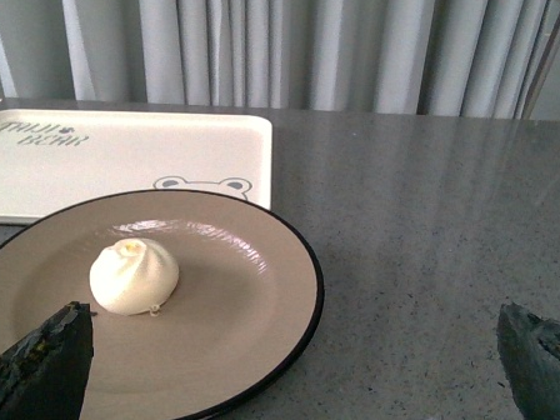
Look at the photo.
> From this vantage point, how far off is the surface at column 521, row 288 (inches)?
15.5
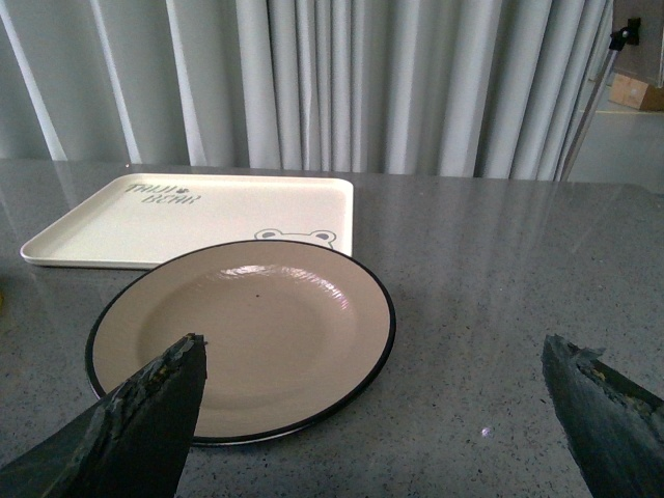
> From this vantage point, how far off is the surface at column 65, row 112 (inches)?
27.7
